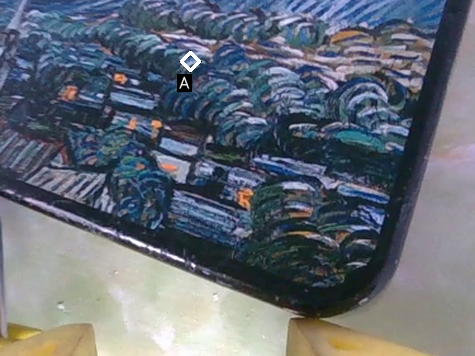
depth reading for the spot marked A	0.108m
